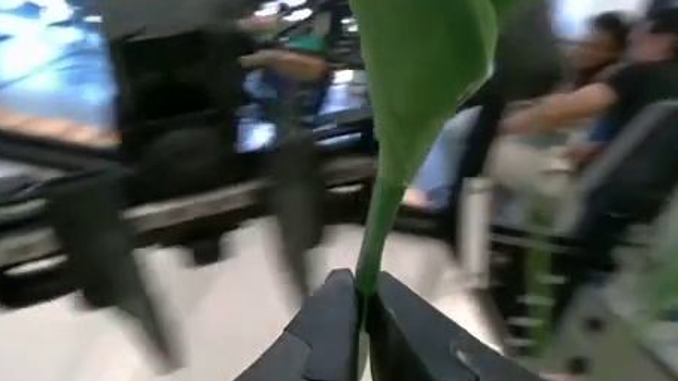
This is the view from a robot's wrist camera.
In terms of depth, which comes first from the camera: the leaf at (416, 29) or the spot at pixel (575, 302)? The leaf at (416, 29).
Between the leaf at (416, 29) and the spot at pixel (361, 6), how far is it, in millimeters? ~10 mm.
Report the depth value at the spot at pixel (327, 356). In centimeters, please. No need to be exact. ~7 cm.
